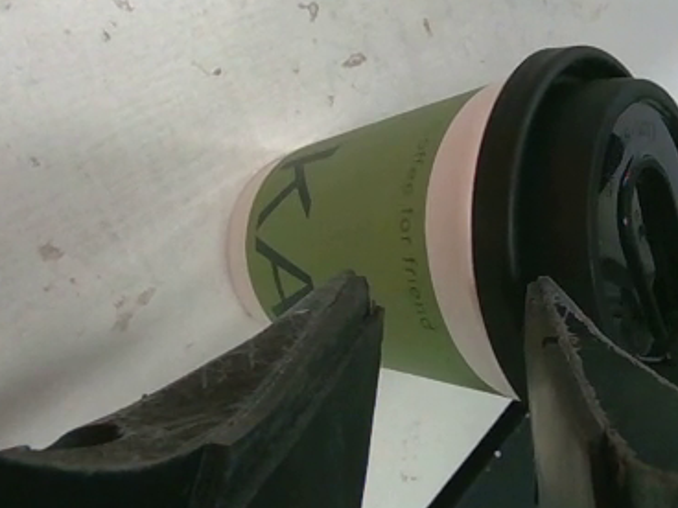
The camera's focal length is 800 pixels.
Q1. is the spot at pixel (350, 466) nearer to camera compared to the spot at pixel (430, 70)
A1. Yes

Q2. The spot at pixel (662, 207) closer than 100 millimeters to the lens?
A2. No

Q3. Is the spot at pixel (266, 153) in excess of 140 millimeters from the lens?
A3. Yes

Q4. Between the spot at pixel (430, 70) and the spot at pixel (520, 23), how far is it?
A4. 67 millimeters

Q5. Is it the case that the spot at pixel (520, 23) is closer to the camera than the spot at pixel (231, 120)?
A5. No

Q6. Compute the depth of the spot at pixel (194, 87) in camera coordinates.
A6. 243 millimeters

Q7. The spot at pixel (194, 87) to the spot at pixel (231, 120), how far?
A7. 15 millimeters

